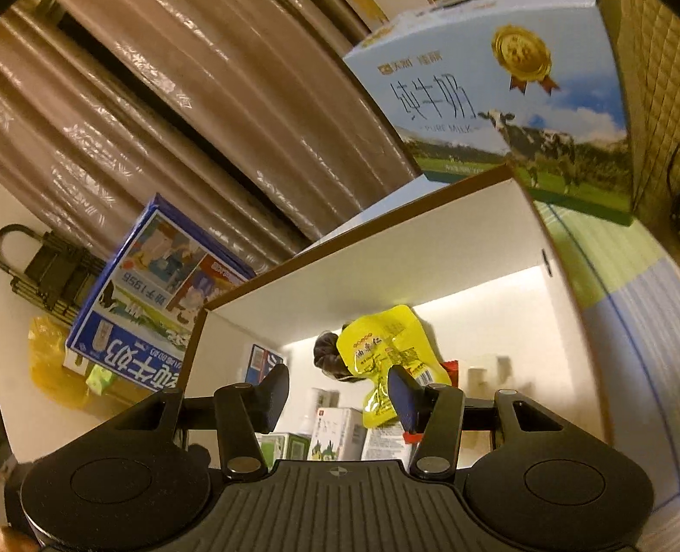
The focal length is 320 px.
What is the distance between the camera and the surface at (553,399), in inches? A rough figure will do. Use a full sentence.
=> The z-distance from the camera to the surface at (553,399) is 7 in.
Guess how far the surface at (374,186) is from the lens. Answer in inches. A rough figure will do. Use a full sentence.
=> The surface at (374,186) sits 57 in from the camera.
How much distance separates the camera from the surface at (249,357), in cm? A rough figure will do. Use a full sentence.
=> From the lens, the surface at (249,357) is about 35 cm away.
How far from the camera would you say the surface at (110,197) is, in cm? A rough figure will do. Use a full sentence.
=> From the viewpoint of this photo, the surface at (110,197) is 127 cm away.
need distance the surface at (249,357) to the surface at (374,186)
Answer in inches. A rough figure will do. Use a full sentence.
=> The distance of the surface at (249,357) from the surface at (374,186) is about 48 in.
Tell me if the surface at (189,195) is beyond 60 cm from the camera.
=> yes
